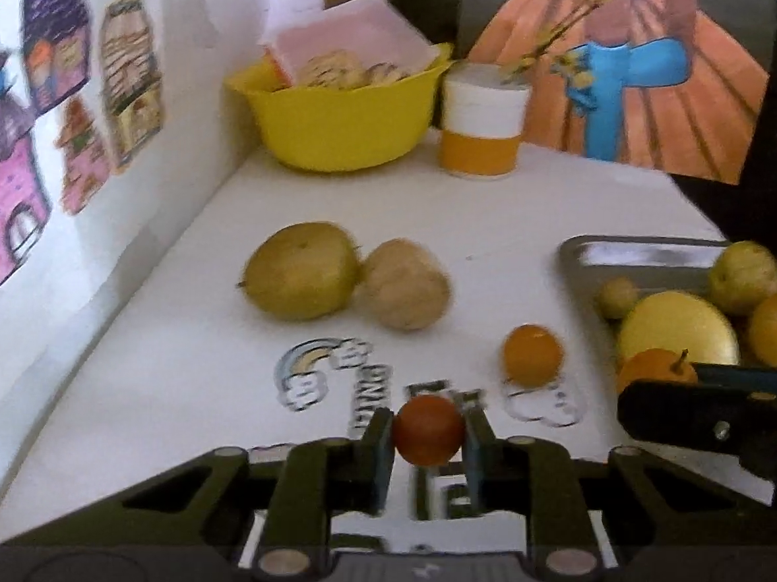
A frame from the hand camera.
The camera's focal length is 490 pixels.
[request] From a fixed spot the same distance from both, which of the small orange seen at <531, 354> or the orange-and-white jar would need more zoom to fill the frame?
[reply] the small orange
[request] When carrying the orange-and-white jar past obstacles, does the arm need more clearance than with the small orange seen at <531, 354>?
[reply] yes
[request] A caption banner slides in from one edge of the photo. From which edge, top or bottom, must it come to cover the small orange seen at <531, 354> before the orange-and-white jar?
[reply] bottom
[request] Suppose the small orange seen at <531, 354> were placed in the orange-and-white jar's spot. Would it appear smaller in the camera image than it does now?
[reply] yes
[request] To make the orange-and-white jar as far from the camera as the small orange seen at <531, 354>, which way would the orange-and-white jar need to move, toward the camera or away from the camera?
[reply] toward the camera
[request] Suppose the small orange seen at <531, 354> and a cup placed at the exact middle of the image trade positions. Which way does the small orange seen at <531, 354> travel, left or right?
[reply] left
